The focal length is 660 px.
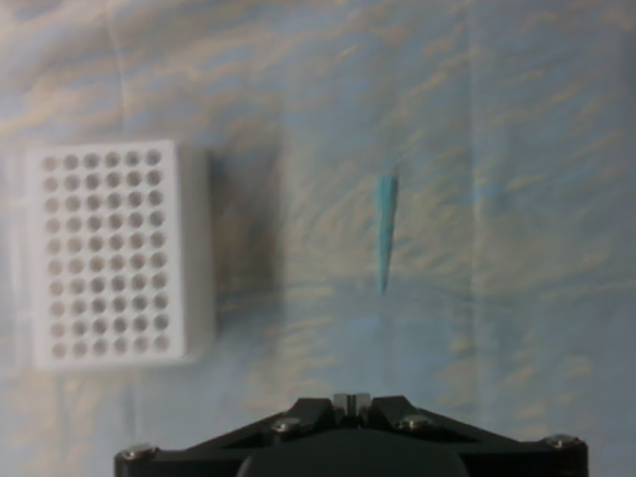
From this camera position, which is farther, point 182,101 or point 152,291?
point 182,101

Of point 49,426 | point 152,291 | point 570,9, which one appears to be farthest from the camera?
point 49,426

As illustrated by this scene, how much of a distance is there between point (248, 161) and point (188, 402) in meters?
0.149

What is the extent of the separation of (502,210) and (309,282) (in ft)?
0.408

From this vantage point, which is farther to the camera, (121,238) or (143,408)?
(143,408)

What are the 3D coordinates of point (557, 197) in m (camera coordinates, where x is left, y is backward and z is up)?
(-0.143, -0.391, 0.025)

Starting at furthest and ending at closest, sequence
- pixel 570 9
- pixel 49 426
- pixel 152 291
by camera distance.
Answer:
pixel 49 426
pixel 570 9
pixel 152 291

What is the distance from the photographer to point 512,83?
0.392 m

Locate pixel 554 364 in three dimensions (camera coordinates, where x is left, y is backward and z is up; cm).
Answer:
(-14.1, -39.3, -7.5)

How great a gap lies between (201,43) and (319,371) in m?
0.208

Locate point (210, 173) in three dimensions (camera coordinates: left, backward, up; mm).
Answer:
(64, -405, 39)

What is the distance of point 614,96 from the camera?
1.272 feet

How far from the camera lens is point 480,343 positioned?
39.6cm

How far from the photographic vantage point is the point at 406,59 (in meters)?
0.395

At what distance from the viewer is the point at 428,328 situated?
399 millimetres

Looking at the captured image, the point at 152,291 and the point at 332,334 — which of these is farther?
the point at 332,334

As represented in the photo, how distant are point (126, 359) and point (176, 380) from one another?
6.4 centimetres

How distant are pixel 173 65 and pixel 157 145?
0.256ft

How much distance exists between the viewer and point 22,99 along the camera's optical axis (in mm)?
410

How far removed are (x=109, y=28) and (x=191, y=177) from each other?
0.108m

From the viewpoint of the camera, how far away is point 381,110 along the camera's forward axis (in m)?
0.397

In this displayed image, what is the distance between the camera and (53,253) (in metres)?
0.354

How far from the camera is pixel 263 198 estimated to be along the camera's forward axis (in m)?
0.404
